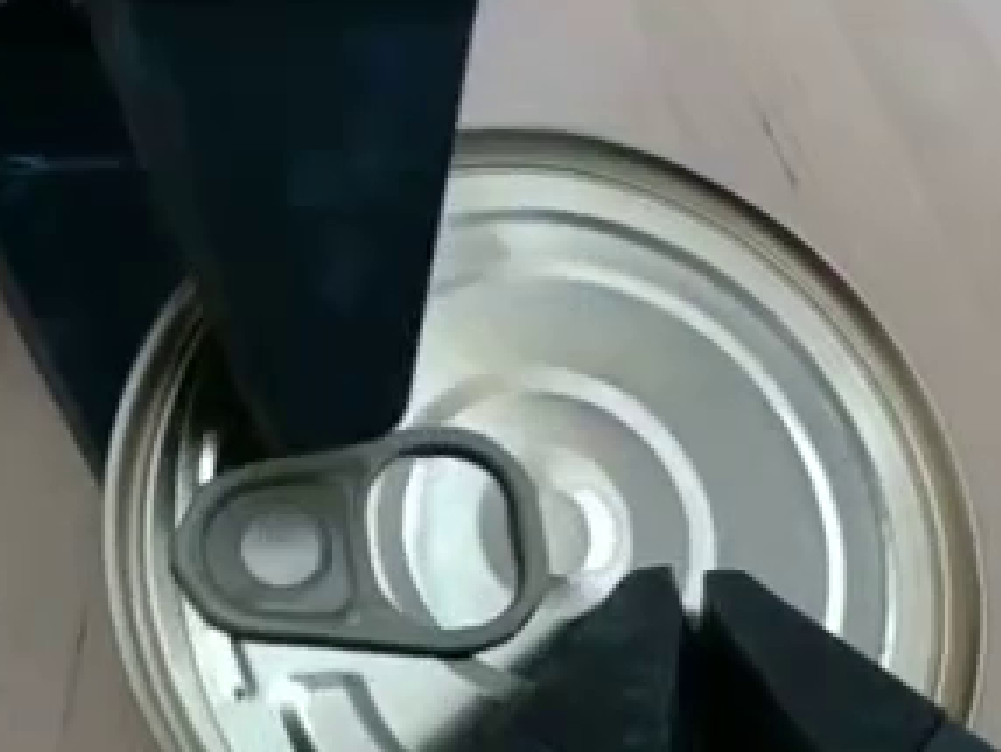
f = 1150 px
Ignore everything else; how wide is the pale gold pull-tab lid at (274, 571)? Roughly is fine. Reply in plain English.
Somewhere near 2 cm.
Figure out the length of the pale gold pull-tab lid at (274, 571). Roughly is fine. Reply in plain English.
It's 3 cm long.
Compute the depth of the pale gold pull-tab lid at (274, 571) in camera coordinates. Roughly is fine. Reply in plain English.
10 cm from the camera.
